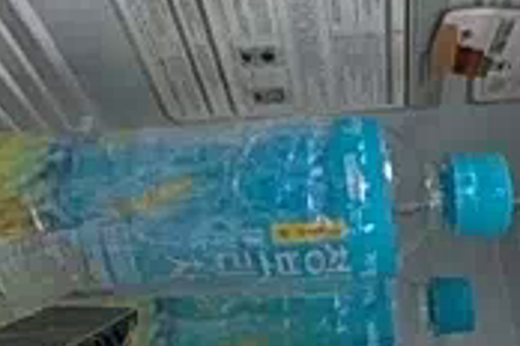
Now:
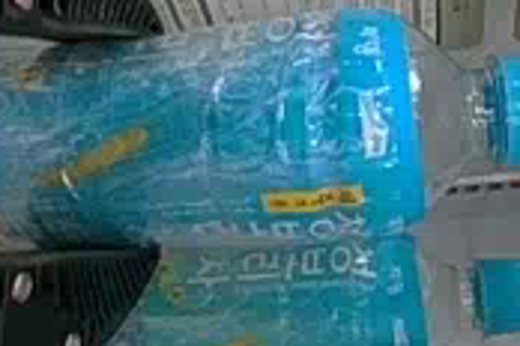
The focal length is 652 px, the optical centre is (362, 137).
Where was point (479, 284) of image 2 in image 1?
[433, 297]
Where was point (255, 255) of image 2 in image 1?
[263, 273]
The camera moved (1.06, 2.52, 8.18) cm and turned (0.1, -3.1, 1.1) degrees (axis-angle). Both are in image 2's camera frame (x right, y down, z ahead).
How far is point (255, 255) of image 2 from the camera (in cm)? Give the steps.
Same point in image 1: (263, 273)
Lens distortion: small
Without the rotation = (263, 273) rotated by (-0.1, 3.1, -1.1) degrees = (301, 275)
Shift in x = 301 − 255 = 46 px
Pixels from centre = 301 − 362 = -61 px
Depth = (focal length × move right − pixels from centre × move ahead) / shift = (652 × 1.06 − (-61) × 8.18) / 46 = (691.12 − (-498.98)) / 46 = 1190.1 / 46 = 25.9 cm
